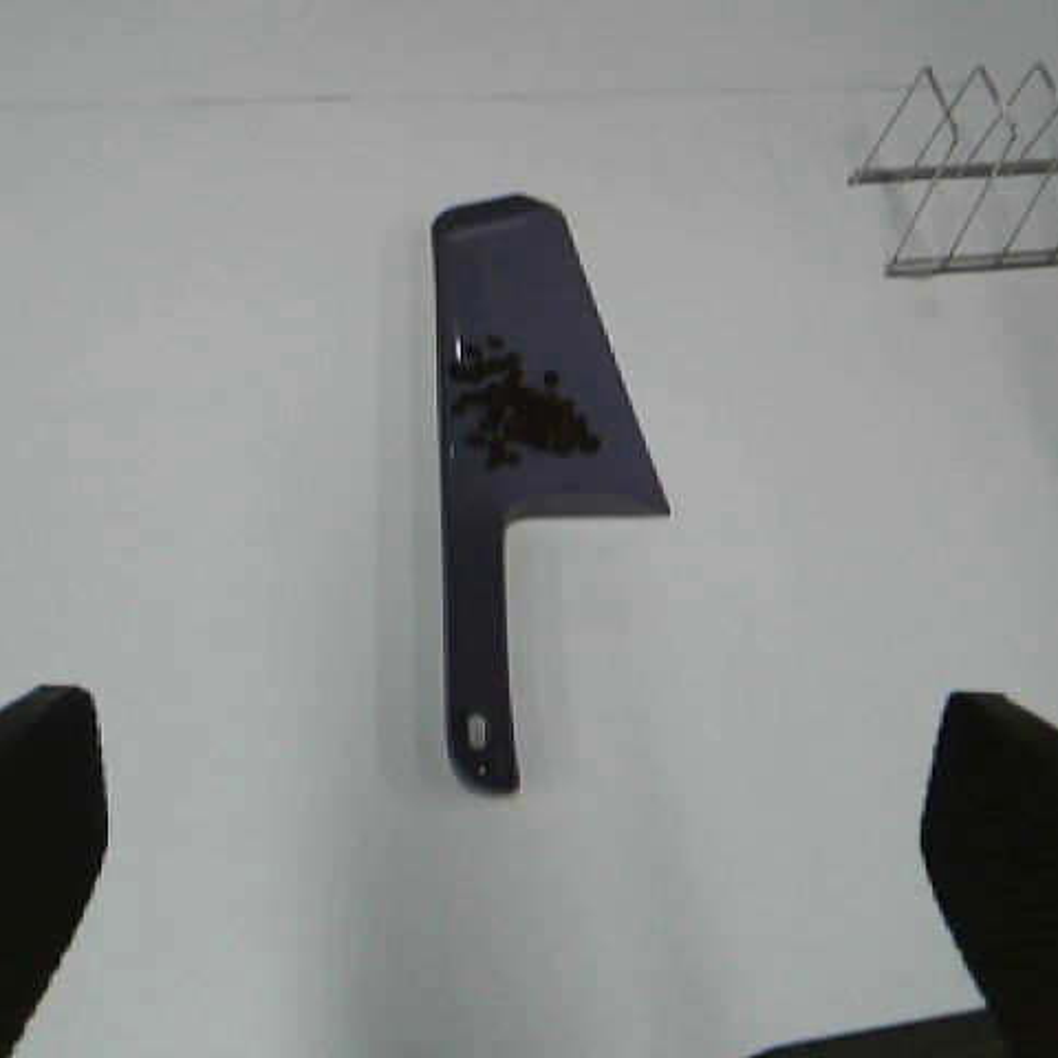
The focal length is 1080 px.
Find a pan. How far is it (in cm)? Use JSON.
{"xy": [538, 285], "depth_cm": 61.7}
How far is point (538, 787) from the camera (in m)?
0.470
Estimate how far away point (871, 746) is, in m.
0.497
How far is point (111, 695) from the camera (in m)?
0.472
